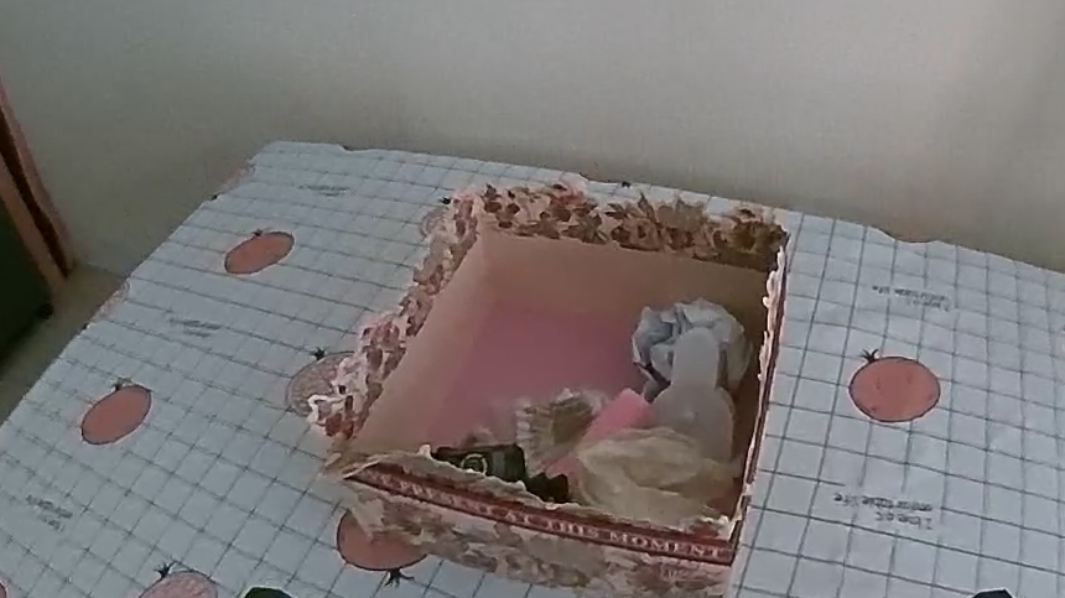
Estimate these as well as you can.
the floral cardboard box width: 10.1 in
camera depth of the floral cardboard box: 23.1 in
